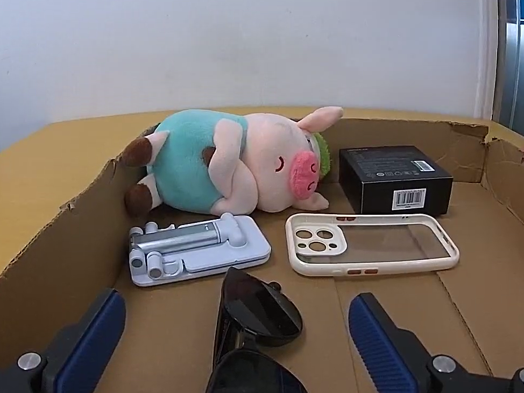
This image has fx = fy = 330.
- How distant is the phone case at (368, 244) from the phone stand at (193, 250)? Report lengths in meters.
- Estimated: 0.147 m.
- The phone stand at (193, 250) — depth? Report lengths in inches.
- It's 9.7 in away.
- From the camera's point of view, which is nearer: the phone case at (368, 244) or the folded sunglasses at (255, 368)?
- I'd say the folded sunglasses.
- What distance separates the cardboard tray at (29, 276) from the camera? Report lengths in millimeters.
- It's 140 mm away.
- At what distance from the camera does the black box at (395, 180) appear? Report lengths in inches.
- Approximately 11.0 in.
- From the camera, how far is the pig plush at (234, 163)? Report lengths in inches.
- Somewhere near 10.8 in.
